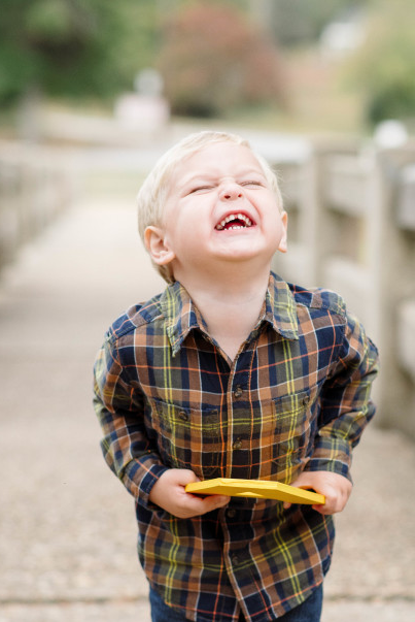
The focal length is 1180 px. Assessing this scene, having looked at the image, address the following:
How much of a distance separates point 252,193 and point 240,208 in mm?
42

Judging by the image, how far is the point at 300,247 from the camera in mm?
7525

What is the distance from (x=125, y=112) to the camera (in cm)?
3699

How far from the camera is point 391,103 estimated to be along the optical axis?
54339 millimetres

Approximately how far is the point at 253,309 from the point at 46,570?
1.75m

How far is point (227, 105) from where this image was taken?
5945 centimetres

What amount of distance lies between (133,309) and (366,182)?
3.44 m

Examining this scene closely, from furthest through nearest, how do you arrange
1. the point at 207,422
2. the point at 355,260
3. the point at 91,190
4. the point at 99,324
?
1. the point at 91,190
2. the point at 99,324
3. the point at 355,260
4. the point at 207,422

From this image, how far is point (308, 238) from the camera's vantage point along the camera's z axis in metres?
6.20

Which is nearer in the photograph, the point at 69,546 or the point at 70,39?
the point at 69,546

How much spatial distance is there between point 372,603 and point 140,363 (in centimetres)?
152

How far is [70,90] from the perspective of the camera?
134ft

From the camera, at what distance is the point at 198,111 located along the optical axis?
5992cm

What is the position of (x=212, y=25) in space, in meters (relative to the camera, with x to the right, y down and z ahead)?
(0.27, -13.86, 58.56)

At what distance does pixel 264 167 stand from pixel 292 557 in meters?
0.61

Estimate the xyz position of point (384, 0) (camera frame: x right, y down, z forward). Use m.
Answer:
(9.02, -15.73, 60.92)

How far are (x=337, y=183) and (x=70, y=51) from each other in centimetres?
3578

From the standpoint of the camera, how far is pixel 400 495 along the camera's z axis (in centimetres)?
399

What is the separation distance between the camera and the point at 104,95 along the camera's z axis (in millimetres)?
40186

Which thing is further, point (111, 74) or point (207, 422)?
point (111, 74)

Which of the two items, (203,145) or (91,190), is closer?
(203,145)

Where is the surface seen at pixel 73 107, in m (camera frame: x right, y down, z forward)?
(-6.92, -10.48, 62.29)

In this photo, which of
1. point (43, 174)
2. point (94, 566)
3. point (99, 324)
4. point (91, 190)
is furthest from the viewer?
point (91, 190)
